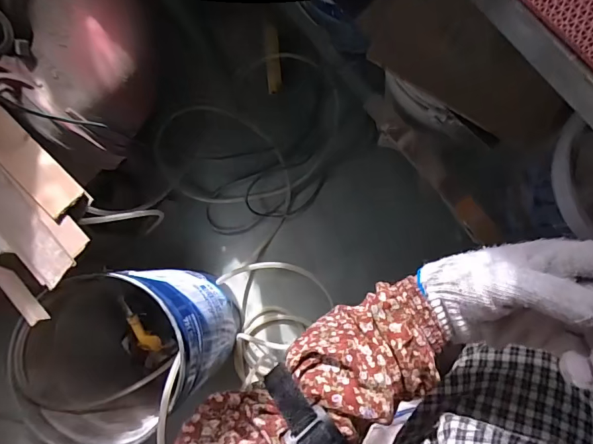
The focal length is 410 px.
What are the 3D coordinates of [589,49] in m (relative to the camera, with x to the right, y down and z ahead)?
(0.188, -0.111, 0.248)

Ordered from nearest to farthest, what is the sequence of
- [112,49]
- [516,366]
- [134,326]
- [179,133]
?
[516,366] < [112,49] < [134,326] < [179,133]

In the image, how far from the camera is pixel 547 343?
290 mm

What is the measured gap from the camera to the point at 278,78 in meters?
0.936

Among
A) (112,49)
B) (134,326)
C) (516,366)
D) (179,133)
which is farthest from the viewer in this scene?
(179,133)

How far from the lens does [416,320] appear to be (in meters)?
0.315

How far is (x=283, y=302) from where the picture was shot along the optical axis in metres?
1.000

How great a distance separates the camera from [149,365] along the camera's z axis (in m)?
0.960

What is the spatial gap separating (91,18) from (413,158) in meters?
0.594

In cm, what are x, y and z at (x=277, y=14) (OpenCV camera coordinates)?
(-3.8, -44.3, 88.6)

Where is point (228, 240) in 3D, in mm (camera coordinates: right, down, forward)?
(-162, 46, 1022)

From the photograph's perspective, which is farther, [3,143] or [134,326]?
[134,326]

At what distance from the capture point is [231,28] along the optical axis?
0.893 m

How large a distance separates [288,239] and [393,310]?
27.36 inches

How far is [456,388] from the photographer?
0.417m

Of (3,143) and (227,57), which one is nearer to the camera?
(3,143)

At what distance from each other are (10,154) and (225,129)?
0.433m

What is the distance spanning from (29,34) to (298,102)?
501 millimetres

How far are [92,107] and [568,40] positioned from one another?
69.0 cm

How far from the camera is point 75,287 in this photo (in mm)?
796

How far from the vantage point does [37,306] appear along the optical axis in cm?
59.9

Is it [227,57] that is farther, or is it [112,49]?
[227,57]

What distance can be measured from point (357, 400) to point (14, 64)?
0.748 metres
